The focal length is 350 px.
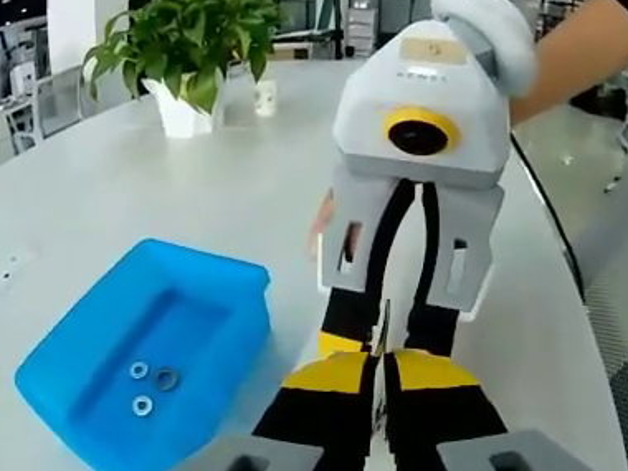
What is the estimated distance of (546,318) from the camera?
22.9cm

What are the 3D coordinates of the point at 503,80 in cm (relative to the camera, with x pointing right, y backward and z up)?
(7.6, -11.8, 6.3)

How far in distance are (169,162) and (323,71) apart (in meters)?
0.97

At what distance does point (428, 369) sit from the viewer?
9.5 centimetres

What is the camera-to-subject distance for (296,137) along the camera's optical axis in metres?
0.61

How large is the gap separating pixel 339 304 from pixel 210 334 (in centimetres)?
13.5

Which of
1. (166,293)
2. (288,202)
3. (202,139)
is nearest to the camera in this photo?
(166,293)

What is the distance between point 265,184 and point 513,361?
1.176 feet

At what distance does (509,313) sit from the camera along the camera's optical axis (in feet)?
0.79

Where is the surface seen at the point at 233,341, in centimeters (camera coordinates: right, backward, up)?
(-5.0, -20.3, -6.5)

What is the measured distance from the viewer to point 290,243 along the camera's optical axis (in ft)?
1.13

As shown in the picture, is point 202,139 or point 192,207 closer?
point 192,207

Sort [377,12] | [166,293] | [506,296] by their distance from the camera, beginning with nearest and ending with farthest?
[506,296]
[166,293]
[377,12]

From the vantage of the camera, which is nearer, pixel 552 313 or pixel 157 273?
pixel 552 313

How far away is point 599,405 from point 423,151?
21.0 centimetres

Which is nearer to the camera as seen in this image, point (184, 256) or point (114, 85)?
point (184, 256)

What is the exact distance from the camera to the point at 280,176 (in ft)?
1.56

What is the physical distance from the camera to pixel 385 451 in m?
0.17

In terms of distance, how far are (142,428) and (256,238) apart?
22.0cm

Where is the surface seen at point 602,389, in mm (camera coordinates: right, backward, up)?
(190, -163, -117)

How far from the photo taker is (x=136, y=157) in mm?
580

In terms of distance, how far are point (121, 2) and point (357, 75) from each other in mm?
3395

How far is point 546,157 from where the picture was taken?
2.37 m
